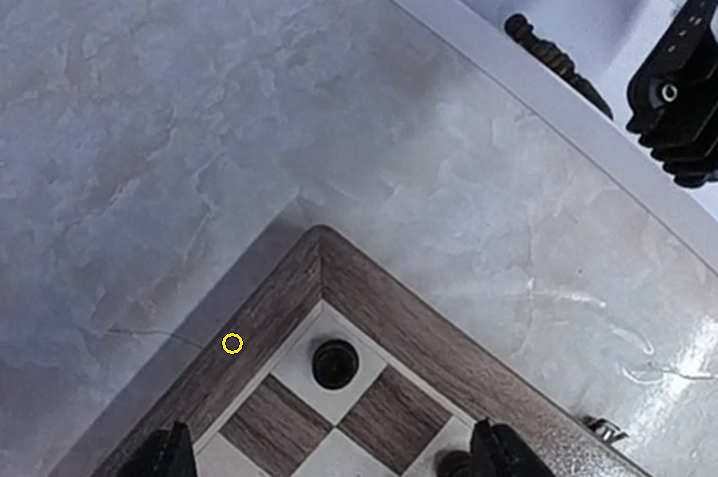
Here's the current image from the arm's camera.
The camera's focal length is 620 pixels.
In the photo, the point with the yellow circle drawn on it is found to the left of the gripper.
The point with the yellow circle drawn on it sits 8.5 inches from the camera.
